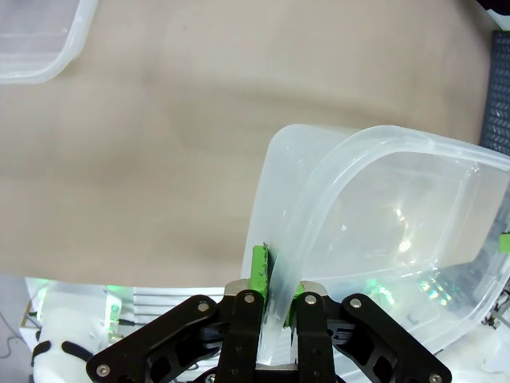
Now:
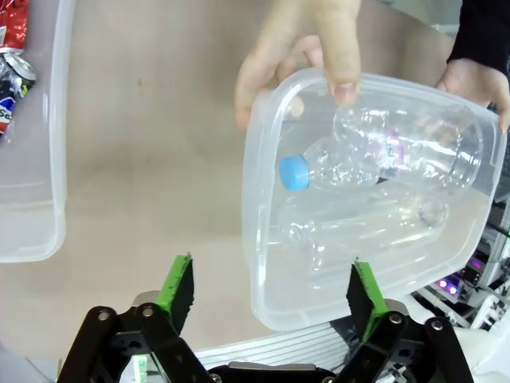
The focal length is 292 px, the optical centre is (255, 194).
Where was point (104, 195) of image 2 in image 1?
[124, 57]
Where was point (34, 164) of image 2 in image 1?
[56, 14]
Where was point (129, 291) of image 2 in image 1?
[122, 188]
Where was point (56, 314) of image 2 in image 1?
[28, 209]
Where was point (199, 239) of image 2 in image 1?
[220, 133]
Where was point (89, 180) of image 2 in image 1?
[113, 38]
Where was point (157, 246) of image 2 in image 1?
[170, 132]
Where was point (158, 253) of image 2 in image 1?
[168, 142]
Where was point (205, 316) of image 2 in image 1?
[207, 241]
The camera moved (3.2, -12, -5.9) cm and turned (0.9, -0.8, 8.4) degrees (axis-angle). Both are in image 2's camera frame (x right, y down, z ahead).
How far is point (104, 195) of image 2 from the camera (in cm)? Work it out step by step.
Match in image 1: (124, 57)
Lens distortion: too large to triangulate
Depth by eye ≈ 32.7 cm
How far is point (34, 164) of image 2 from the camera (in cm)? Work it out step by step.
Match in image 1: (56, 14)
Lens distortion: too large to triangulate
Depth by eye ≈ 28.1 cm
